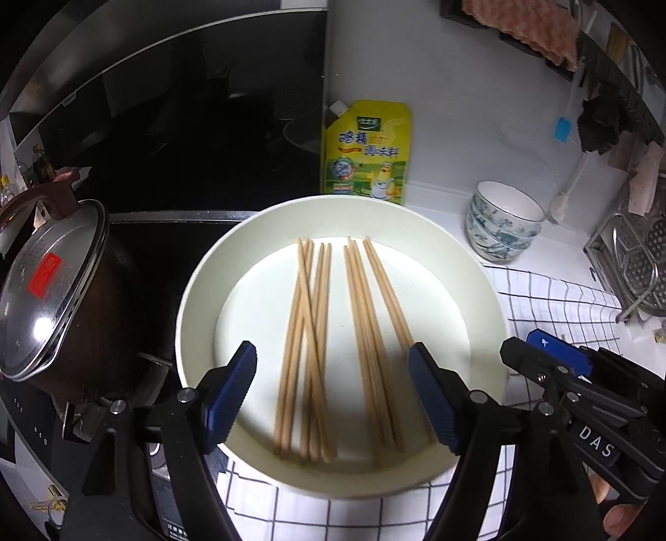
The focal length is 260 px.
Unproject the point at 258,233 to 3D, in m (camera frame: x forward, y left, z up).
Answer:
(0.267, 0.081, 0.049)

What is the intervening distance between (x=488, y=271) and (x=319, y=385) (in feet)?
0.904

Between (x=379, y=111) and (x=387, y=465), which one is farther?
(x=379, y=111)

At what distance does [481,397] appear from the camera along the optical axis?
7.0 cm

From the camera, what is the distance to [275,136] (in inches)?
10.75

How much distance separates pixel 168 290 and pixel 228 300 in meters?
0.097

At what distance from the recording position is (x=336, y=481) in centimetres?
14.0

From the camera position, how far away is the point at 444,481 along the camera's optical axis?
0.564 feet

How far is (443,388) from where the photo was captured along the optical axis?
0.261 ft

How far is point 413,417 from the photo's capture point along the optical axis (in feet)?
0.641

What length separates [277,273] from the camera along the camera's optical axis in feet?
0.926

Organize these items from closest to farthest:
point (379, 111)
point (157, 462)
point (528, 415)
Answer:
point (528, 415), point (157, 462), point (379, 111)

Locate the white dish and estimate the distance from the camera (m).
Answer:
(200, 292), 0.211 m

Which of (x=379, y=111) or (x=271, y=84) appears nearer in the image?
(x=271, y=84)

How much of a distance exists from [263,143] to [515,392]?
0.437 metres

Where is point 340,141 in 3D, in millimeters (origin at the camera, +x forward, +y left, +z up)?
(329, -11, 198)

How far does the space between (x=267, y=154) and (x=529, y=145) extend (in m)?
0.423

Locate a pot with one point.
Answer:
(54, 286)

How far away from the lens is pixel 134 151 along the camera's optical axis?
27.8cm
